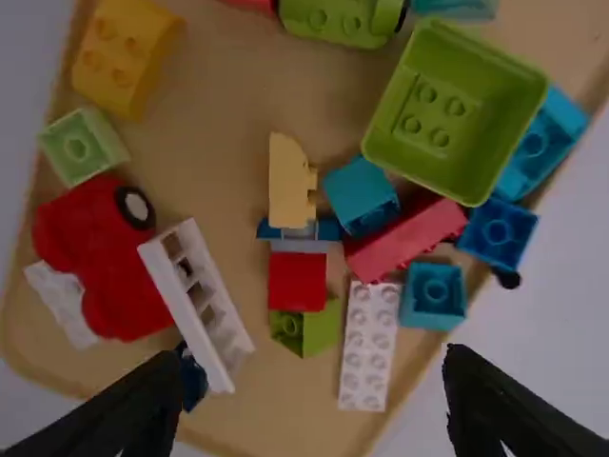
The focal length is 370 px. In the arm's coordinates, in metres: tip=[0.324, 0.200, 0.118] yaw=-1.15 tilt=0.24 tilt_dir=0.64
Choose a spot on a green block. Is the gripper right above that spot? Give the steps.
Green block: at (305, 328)
Going straight down, the gripper lands at: (325, 244)
Offset right in the picture ≈ -0.012 m
Offset up in the picture ≈ -0.048 m
Picture right, in the arm's axes = (cos(yaw), sin(yaw)) = (cos(-1.15), sin(-1.15)) = (0.408, -0.913)
Picture up, in the arm's axes = (-sin(yaw), cos(yaw)) = (0.913, 0.408)
Move = offset right * picture right + offset up * picture up = -0.012 * (0.408, -0.913) + (-0.048) * (0.913, 0.408) = (-0.049, -0.009) m
Target = tip + move = (0.324, 0.200) + (-0.049, -0.009) = (0.275, 0.191) m
Distance to move = sqrt((-0.049)^2 + (-0.009)^2) = 0.050 m
Lined up (within 0.02 m)? 0.050 >= 0.02, so no
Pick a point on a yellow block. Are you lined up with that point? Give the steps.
Yellow block: at (125, 52)
Going straight down, the gripper lands at: (325, 244)
Offset right in the picture ≈ -0.102 m
Offset up in the picture ≈ 0.104 m
Picture right, in the arm's axes = (cos(yaw), sin(yaw)) = (cos(-1.15), sin(-1.15)) = (0.408, -0.913)
Picture up, in the arm's axes = (-sin(yaw), cos(yaw)) = (0.913, 0.408)
Move = offset right * picture right + offset up * picture up = -0.102 * (0.408, -0.913) + 0.104 * (0.913, 0.408) = (0.053, 0.136) m
Target = tip + move = (0.324, 0.200) + (0.053, 0.136) = (0.377, 0.336) m
Distance to move = sqrt(0.053^2 + 0.136^2) = 0.146 m
Lined up (within 0.02 m)? 0.146 >= 0.02, so no
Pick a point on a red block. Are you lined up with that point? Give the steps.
Red block: at (298, 280)
Going straight down, the gripper lands at: (325, 244)
Offset right in the picture ≈ -0.016 m
Offset up in the picture ≈ -0.019 m
Picture right, in the arm's axes = (cos(yaw), sin(yaw)) = (cos(-1.15), sin(-1.15)) = (0.408, -0.913)
Picture up, in the arm's axes = (-sin(yaw), cos(yaw)) = (0.913, 0.408)
Move = offset right * picture right + offset up * picture up = -0.016 * (0.408, -0.913) + (-0.019) * (0.913, 0.408) = (-0.024, 0.007) m
Target = tip + move = (0.324, 0.200) + (-0.024, 0.007) = (0.300, 0.207) m
Distance to move = sqrt((-0.024)^2 + 0.007^2) = 0.025 m
Lined up (within 0.02 m)? 0.025 >= 0.02, so no
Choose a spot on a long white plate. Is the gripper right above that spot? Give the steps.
Long white plate: at (368, 347)
Going straight down, the gripper lands at: (325, 244)
Offset right in the picture ≈ 0.027 m
Offset up in the picture ≈ -0.071 m
Picture right, in the arm's axes = (cos(yaw), sin(yaw)) = (cos(-1.15), sin(-1.15)) = (0.408, -0.913)
Picture up, in the arm's axes = (-sin(yaw), cos(yaw)) = (0.913, 0.408)
Move = offset right * picture right + offset up * picture up = 0.027 * (0.408, -0.913) + (-0.071) * (0.913, 0.408) = (-0.054, -0.054) m
Target = tip + move = (0.324, 0.200) + (-0.054, -0.054) = (0.270, 0.146) m
Distance to move = sqrt((-0.054)^2 + (-0.054)^2) = 0.076 m
Lined up (within 0.02 m)? 0.076 >= 0.02, so no
